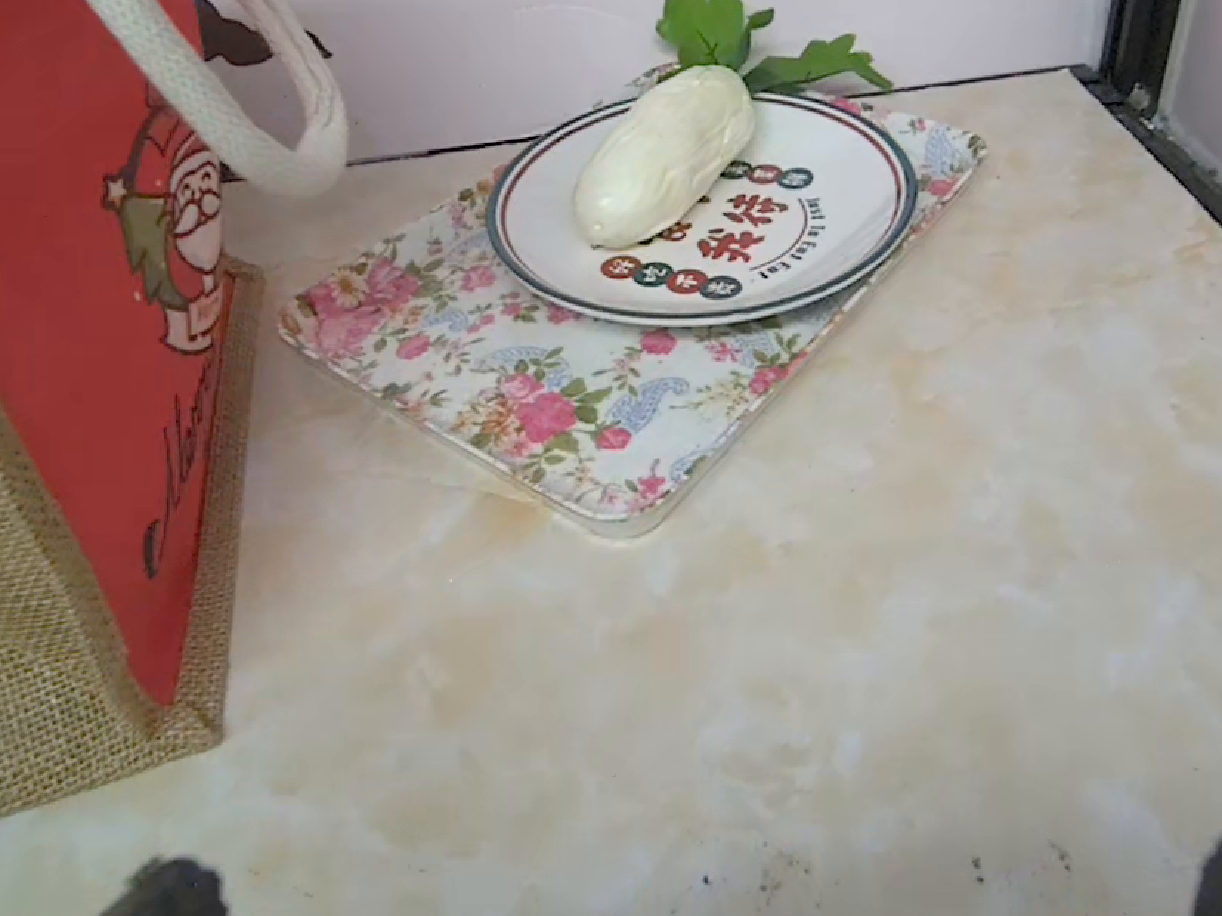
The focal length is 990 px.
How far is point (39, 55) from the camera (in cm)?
24.4
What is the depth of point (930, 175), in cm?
51.7
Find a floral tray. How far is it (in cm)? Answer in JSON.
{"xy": [591, 407], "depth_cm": 39.8}
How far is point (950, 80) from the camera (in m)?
0.66
